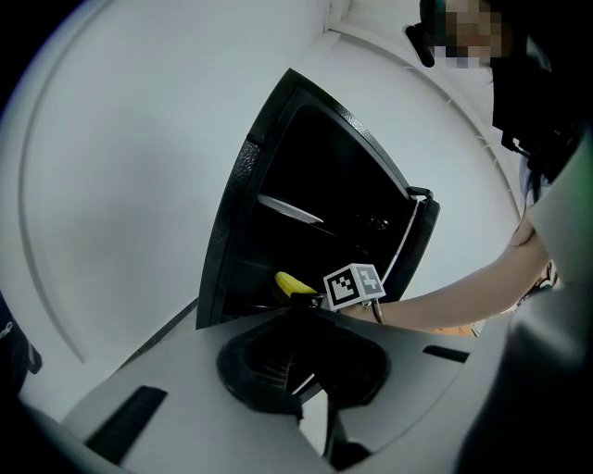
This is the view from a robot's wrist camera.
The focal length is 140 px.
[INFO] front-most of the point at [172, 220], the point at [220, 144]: the point at [172, 220]
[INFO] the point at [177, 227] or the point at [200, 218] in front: the point at [177, 227]
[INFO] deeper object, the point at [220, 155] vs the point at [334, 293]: the point at [220, 155]
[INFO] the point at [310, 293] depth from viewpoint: 31.1 cm
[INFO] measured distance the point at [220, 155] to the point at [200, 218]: 28.3 cm
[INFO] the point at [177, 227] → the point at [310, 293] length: 53.7 cm
